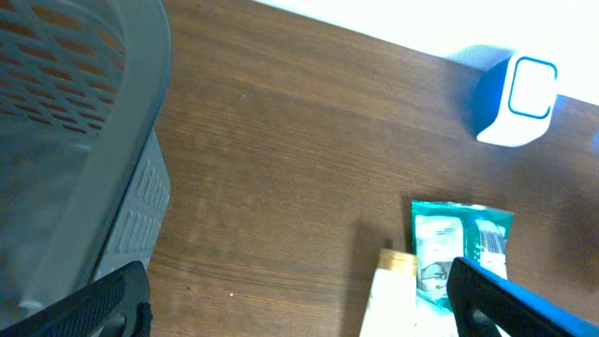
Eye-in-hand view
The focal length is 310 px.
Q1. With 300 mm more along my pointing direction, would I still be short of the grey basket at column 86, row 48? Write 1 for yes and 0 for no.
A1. 0

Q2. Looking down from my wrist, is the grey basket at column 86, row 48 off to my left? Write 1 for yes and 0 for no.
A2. 1

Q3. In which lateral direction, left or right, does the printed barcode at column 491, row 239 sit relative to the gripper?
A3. Right for the printed barcode at column 491, row 239.

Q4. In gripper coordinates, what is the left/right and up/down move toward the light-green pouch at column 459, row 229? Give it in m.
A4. The gripper should go 0.22 m to the right and 0.18 m down.

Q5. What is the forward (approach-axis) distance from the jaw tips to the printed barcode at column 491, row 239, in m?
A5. 0.25 m ahead.

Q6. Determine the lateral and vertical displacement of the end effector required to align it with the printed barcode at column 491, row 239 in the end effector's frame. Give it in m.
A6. To line the gripper up with the printed barcode at column 491, row 239 in its own frame, it should move 0.26 m to the right and 0.19 m down.

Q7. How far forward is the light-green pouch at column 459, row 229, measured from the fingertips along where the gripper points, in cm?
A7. About 27 cm.

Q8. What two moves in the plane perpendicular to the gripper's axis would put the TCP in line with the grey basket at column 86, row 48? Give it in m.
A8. To center the grey basket at column 86, row 48 on the tool axis, the gripper moves 0.15 m to the left and 0.06 m up.

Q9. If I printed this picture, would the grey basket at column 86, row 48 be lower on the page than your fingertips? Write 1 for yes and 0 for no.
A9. 0.

